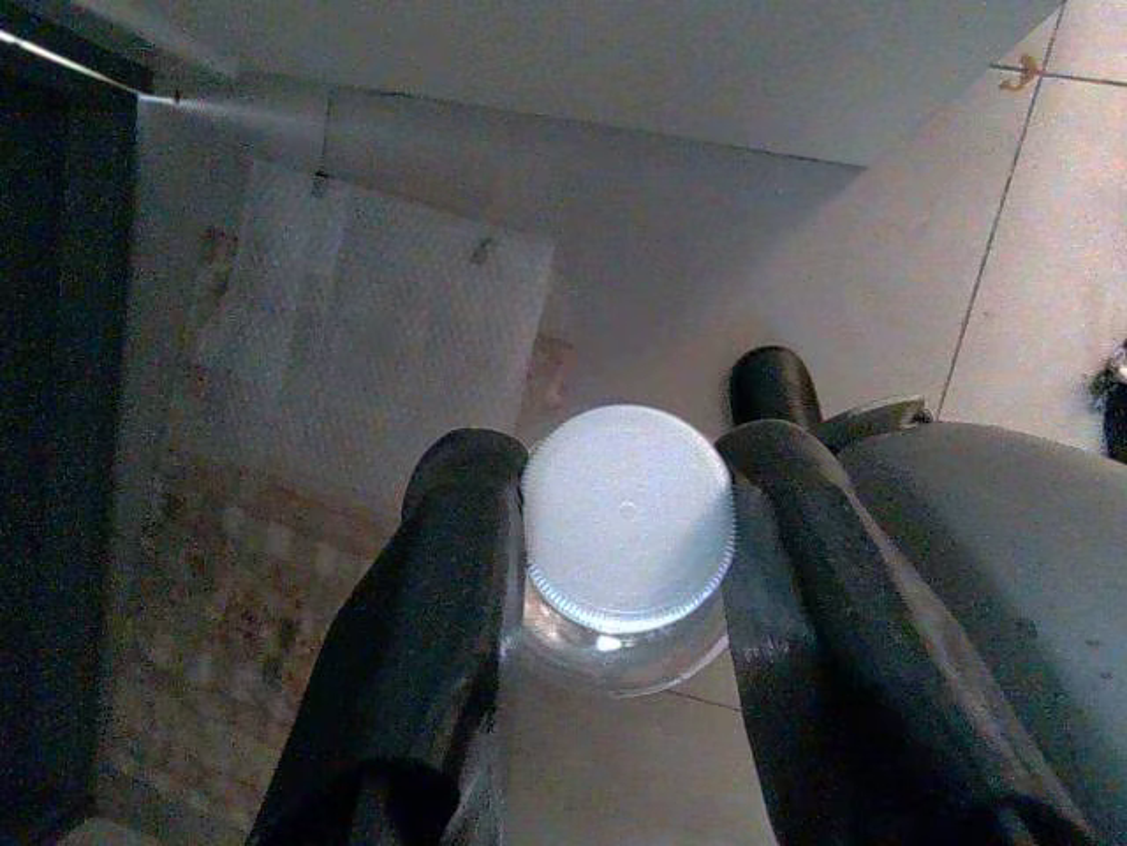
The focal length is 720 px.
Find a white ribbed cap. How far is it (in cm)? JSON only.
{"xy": [627, 489], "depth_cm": 8.9}
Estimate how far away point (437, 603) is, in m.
0.064
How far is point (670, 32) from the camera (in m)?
0.356
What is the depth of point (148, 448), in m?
0.717
